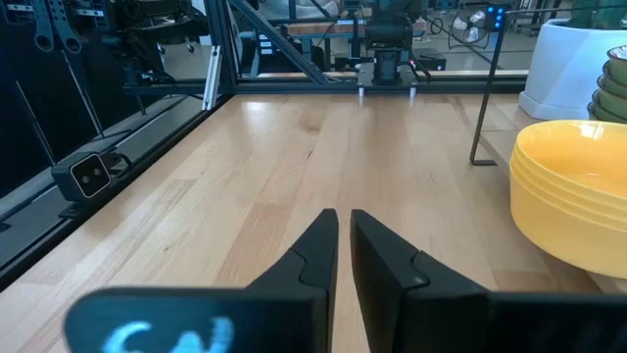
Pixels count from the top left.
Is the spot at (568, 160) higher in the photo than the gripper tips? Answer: Yes.
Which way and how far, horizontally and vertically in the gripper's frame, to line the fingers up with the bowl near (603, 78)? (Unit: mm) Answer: Shift 264 mm right and 35 mm up.
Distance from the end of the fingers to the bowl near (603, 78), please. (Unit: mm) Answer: The gap is 342 mm.
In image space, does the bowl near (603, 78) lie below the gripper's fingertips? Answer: No.
